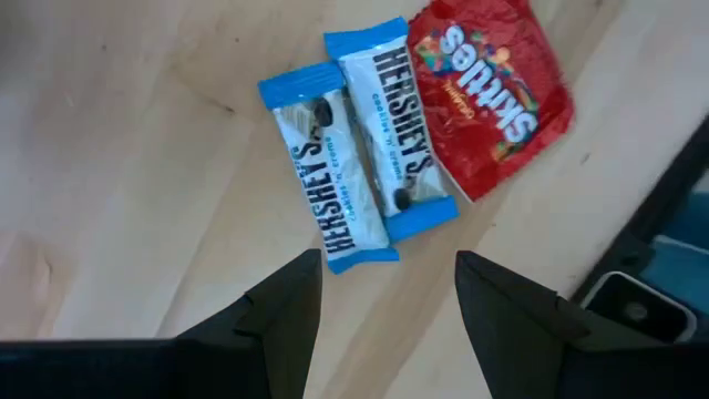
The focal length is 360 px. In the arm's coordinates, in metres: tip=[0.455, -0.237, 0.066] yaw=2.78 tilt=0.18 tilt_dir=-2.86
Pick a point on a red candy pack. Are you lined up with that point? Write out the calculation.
Red candy pack: at (499, 103)
Spot straight below the gripper: (364, 219)
Error right in the picture ≈ 0.060 m
Error up in the picture ≈ 0.050 m
Picture right, in the arm's axes = (cos(yaw), sin(yaw)) = (cos(2.78), sin(2.78)) = (-0.935, 0.354)
Picture up, in the arm's axes = (-sin(yaw), cos(yaw)) = (-0.354, -0.935)
Move = error right · picture right + error up · picture up = 0.060 · (-0.935, 0.354) + 0.050 · (-0.354, -0.935) = (-0.074, -0.026) m
Goal = tip + move = (0.455, -0.237) + (-0.074, -0.026) = (0.381, -0.263) m
Distance to move = √((-0.074)² + (-0.026)²) = 0.078 m
Lined up (within 0.02 m)? 0.078 ≥ 0.02, so no
